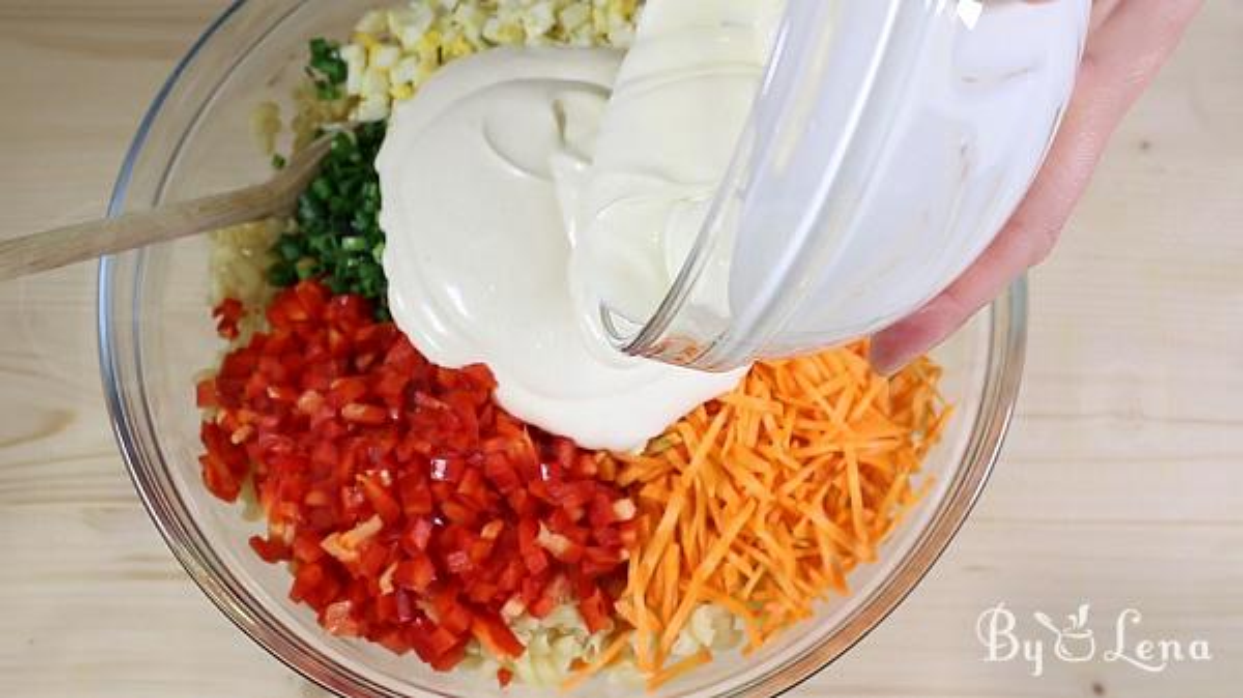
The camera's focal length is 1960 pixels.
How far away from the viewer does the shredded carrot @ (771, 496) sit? 57.4 centimeters
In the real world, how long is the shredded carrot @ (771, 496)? 13.5 centimeters
